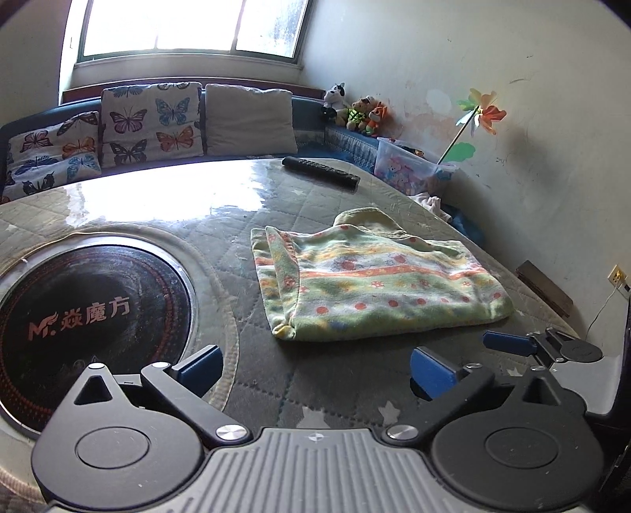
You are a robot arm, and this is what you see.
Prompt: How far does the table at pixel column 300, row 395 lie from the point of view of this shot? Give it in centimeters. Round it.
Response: I'd estimate 20 cm.

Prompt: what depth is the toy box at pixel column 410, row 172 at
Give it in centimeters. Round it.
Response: Roughly 148 cm from the viewpoint.

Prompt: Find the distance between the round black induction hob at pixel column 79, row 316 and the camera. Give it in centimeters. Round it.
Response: About 20 cm.

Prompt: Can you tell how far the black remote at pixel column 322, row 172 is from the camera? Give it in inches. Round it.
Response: Depth: 23 in.

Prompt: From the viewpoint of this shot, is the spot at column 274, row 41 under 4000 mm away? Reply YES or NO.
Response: YES

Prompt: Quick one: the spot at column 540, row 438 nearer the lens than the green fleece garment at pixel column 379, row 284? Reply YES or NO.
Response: YES

